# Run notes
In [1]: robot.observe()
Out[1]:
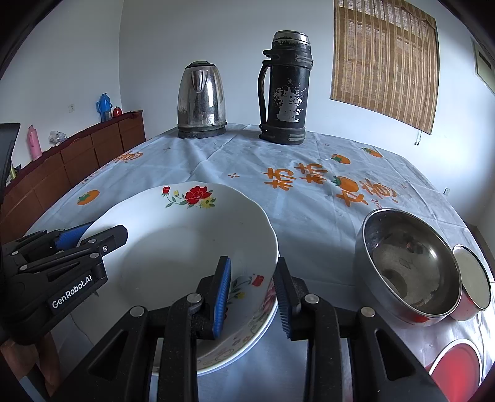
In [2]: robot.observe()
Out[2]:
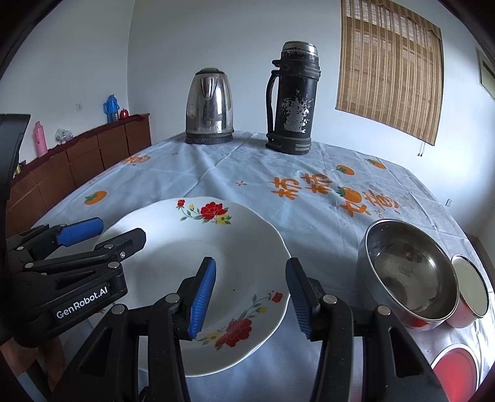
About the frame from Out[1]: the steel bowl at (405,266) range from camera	138mm.
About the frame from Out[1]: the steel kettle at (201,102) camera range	477mm.
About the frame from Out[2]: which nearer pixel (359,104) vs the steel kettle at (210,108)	The steel kettle at (210,108).
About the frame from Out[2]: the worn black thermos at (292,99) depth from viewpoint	418mm.
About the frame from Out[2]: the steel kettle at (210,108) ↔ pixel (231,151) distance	160mm.
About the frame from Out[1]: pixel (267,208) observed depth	254mm.
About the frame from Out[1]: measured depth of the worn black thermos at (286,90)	400mm.
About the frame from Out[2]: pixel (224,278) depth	162mm.
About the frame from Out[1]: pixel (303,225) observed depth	228mm.
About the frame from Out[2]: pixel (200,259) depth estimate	176mm.
